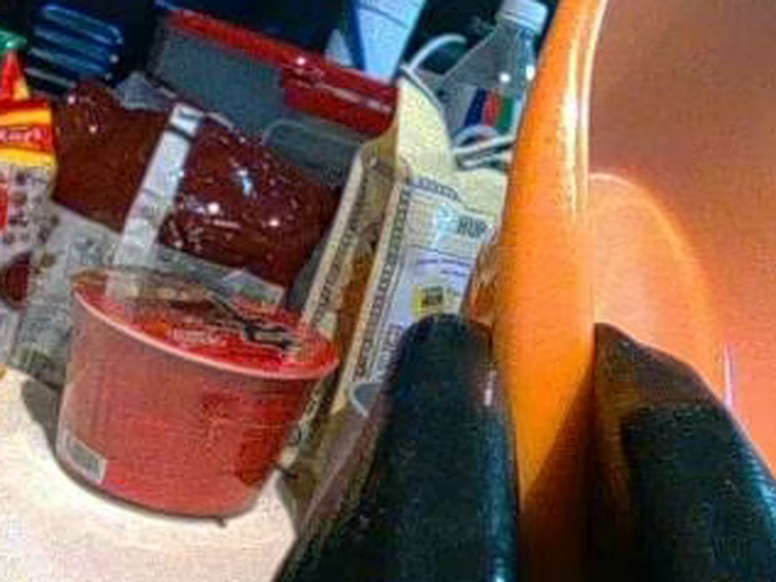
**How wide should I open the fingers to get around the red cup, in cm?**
10.4 cm.

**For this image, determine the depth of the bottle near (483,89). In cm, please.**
61.0 cm.

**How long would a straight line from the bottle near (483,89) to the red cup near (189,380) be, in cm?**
27.6 cm.

